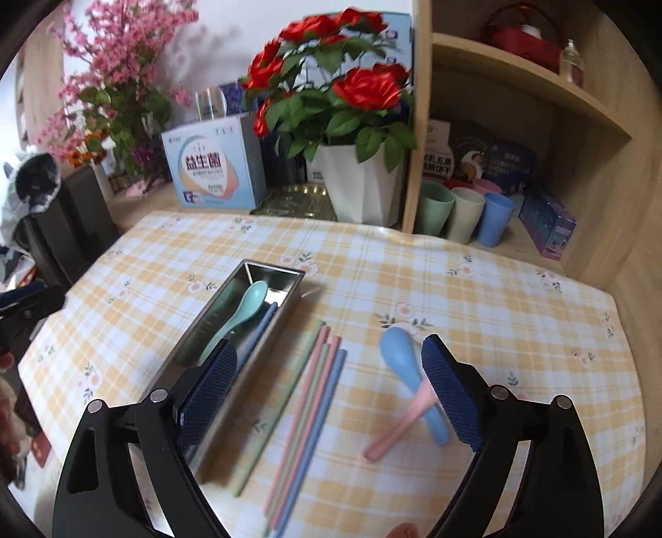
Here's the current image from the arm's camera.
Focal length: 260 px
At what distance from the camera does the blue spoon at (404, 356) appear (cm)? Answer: 25.0
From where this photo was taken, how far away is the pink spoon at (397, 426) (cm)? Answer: 21.2
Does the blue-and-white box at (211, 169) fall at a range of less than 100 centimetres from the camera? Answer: Yes
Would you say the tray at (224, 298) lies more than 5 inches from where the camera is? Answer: Yes
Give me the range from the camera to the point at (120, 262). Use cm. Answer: 42.7
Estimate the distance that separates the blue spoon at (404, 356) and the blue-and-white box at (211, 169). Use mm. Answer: 583
